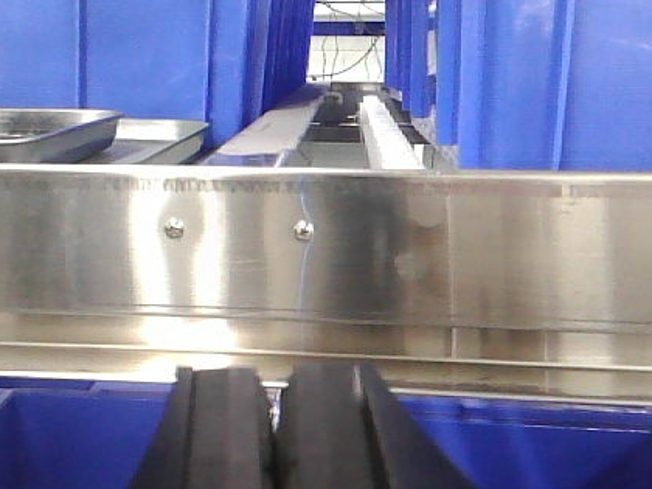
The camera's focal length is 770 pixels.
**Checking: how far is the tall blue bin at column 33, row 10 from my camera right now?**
22.0 inches from the camera.

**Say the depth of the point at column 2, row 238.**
Approximately 12.3 inches.

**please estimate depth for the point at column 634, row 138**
Depth: 13.5 inches.

